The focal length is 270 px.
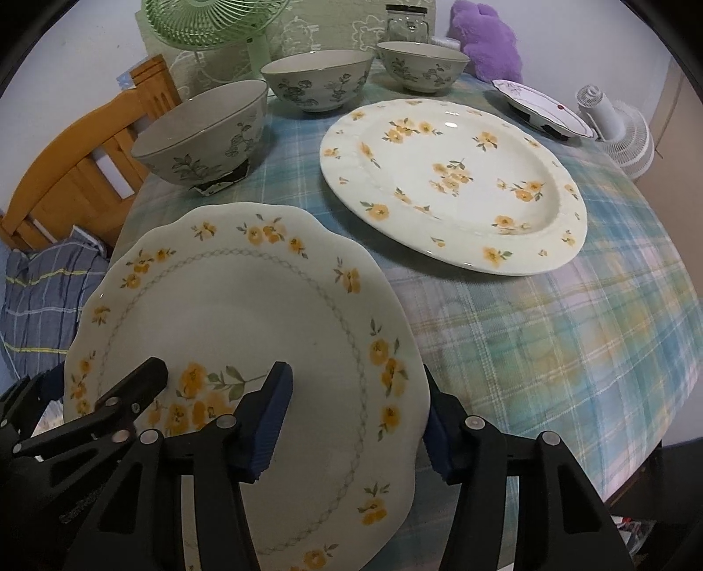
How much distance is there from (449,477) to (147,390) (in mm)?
133

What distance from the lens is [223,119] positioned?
0.434ft

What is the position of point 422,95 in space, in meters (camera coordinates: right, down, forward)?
(0.100, -0.284, 0.284)

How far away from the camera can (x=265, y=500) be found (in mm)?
95

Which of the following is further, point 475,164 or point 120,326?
point 475,164

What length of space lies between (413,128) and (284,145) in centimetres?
12.5

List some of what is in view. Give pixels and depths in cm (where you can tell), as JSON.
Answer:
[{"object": "small white dish", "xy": [540, 107], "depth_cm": 28.2}, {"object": "purple plush toy", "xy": [488, 39]}, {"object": "larger round flowered plate", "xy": [456, 185], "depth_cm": 18.1}, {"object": "white fan", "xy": [614, 128]}, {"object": "glass jar", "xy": [406, 24]}]

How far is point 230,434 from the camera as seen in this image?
0.221ft

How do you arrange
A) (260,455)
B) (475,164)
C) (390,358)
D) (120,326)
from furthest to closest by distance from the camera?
(475,164), (120,326), (390,358), (260,455)

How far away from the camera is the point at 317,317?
0.414 ft

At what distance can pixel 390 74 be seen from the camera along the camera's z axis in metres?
0.268

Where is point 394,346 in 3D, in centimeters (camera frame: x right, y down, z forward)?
(1.7, 1.7, 10.1)

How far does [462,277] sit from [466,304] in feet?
0.058

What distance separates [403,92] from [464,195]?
0.788ft

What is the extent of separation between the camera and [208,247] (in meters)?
0.143

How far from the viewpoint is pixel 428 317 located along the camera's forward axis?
14.2 centimetres

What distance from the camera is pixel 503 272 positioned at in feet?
0.381

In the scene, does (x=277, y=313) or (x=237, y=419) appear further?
(x=277, y=313)
